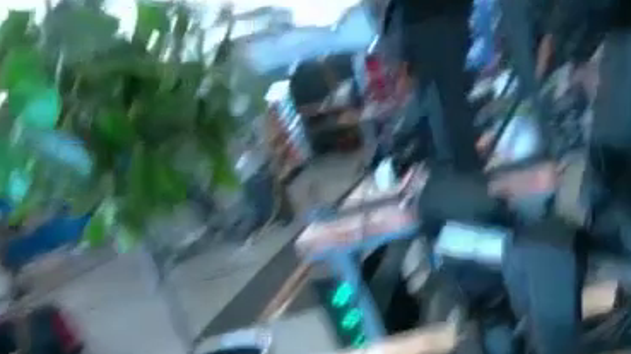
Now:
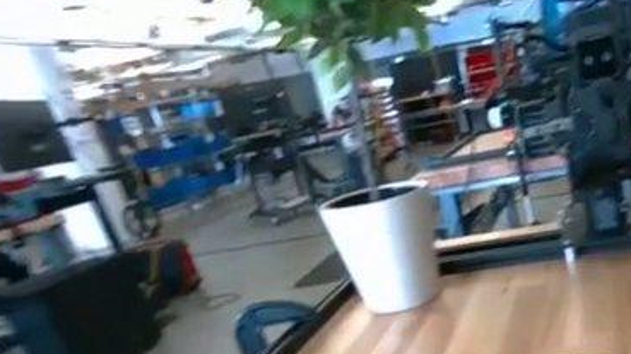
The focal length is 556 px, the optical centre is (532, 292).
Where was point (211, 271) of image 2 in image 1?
[95, 331]
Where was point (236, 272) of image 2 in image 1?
[126, 330]
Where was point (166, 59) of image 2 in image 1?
hidden
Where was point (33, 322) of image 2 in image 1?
out of view
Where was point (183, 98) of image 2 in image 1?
hidden
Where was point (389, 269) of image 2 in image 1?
out of view
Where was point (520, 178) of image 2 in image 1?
[421, 225]
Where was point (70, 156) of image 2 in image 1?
out of view
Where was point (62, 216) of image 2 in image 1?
out of view
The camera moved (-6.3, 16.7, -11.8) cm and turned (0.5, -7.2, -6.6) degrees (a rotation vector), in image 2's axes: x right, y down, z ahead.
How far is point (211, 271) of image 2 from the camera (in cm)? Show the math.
Same point in image 1: (95, 331)
Lens distortion: too large to triangulate
Depth by eye ≈ 496.6 cm
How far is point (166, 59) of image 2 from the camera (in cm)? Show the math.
Same point in image 1: hidden, so can't triangulate
Depth by eye ≈ 484.5 cm
